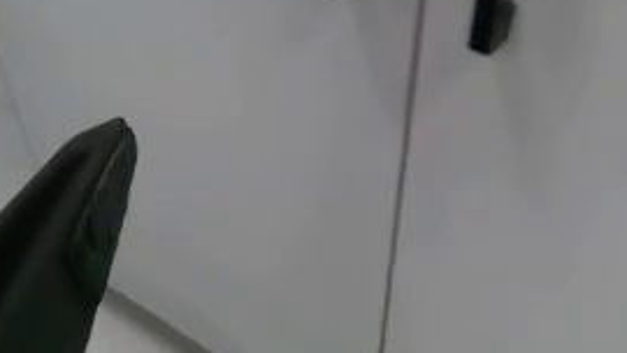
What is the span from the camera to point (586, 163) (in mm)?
343

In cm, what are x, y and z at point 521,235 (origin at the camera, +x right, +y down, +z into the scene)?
(11.2, 3.2, 40.2)

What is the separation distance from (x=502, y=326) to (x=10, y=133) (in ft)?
1.67

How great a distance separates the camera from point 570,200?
0.36m

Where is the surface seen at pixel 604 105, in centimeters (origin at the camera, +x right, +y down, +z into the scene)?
(12.6, -3.0, 31.7)

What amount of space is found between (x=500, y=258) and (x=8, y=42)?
43.8cm

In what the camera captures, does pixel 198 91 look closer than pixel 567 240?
No

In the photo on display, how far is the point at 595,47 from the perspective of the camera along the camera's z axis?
0.30 m

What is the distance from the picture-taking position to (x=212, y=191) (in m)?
0.59

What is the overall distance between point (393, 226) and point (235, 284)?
0.741 ft

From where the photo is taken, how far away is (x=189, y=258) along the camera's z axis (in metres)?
0.68

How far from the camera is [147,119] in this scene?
1.882ft

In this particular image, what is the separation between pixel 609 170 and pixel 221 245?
0.37 meters

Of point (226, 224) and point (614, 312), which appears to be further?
point (226, 224)

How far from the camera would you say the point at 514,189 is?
1.256ft

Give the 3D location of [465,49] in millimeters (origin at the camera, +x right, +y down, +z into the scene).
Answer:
(71, -59, 350)

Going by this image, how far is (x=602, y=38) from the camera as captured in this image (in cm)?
29.9

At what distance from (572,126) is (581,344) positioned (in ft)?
0.49

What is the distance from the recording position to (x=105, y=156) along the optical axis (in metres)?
0.11

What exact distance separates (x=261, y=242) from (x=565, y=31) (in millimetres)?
336

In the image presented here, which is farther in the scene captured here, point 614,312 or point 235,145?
point 235,145
